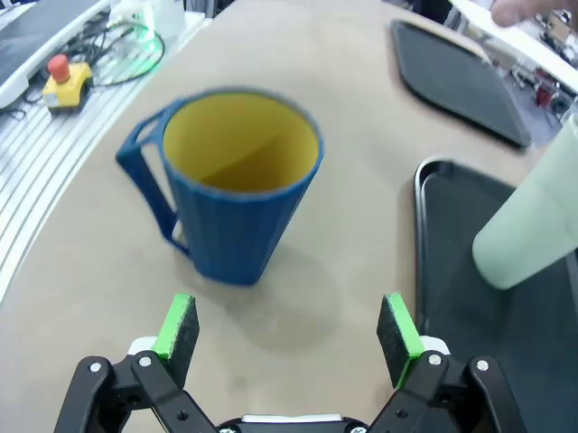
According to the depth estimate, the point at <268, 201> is 5.4 inches from the camera.
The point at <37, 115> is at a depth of 18.2 inches.
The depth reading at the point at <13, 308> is 7.1 inches.
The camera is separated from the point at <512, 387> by 8.6 inches.
